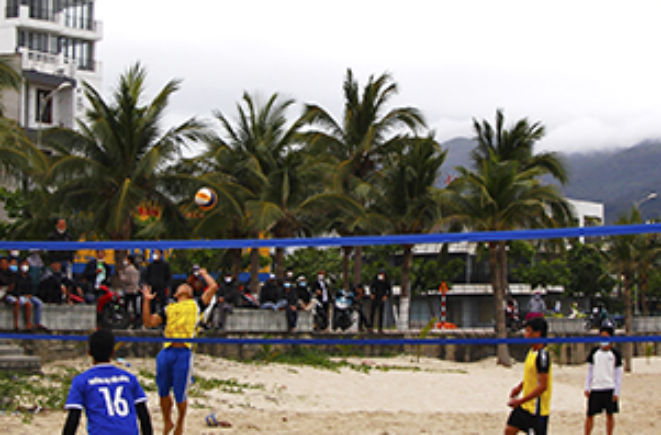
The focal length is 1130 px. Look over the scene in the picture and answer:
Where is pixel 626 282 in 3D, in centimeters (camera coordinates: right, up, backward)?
(950, -208, -3700)

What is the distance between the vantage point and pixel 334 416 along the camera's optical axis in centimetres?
1727

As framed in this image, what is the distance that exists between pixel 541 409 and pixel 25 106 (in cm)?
4483

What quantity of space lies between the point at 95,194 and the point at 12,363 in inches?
268

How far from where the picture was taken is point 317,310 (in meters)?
25.9

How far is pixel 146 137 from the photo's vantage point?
76.5ft

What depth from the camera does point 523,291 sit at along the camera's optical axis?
5937cm

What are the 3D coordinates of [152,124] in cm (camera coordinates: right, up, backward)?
(-368, 193, -2330)

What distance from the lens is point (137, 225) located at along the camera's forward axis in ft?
86.0

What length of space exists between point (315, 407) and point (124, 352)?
3702 mm

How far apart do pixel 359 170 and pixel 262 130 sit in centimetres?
376

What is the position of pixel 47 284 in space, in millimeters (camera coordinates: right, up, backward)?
(-4320, -1023, -17091)

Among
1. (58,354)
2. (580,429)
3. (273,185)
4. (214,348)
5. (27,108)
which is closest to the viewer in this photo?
(580,429)

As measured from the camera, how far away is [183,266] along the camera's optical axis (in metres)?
38.4

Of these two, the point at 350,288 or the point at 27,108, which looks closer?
the point at 350,288

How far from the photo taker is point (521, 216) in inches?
1146

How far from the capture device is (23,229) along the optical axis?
3405cm

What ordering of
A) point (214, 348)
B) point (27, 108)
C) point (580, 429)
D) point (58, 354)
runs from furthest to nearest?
point (27, 108) → point (214, 348) → point (58, 354) → point (580, 429)

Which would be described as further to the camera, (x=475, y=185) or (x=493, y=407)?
(x=475, y=185)

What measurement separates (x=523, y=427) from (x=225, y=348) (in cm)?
1282

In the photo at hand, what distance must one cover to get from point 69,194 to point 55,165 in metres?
0.65

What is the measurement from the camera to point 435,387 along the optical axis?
901 inches
